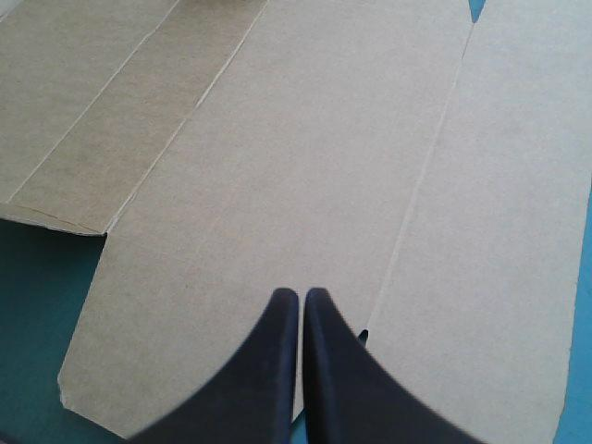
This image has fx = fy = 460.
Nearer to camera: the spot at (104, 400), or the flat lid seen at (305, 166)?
The spot at (104, 400)
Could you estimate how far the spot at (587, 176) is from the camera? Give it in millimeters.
294 millimeters
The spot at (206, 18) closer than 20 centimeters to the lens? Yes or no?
No
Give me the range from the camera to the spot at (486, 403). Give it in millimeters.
233 millimeters
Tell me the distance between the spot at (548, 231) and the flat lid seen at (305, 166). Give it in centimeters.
16 centimeters
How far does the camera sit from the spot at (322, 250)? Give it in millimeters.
288 millimeters
